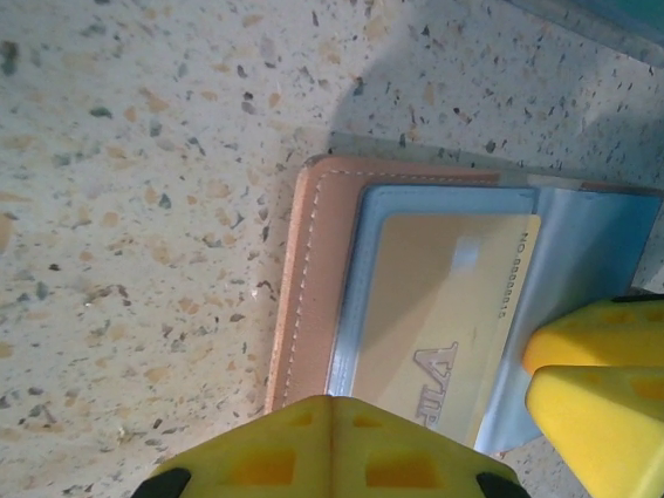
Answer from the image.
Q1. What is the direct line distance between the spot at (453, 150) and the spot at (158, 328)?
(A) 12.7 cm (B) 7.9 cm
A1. (B)

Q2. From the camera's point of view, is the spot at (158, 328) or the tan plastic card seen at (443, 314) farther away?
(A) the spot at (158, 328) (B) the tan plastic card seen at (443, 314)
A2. (B)

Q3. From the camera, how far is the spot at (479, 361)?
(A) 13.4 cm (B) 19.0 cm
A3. (A)

